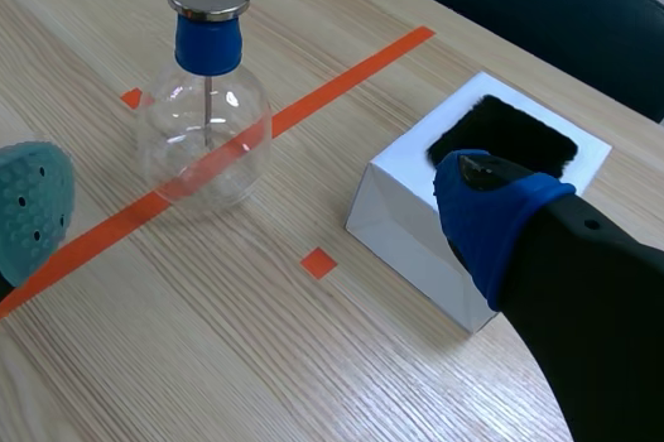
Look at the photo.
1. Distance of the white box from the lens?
32.2 cm
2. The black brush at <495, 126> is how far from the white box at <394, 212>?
10.0 cm
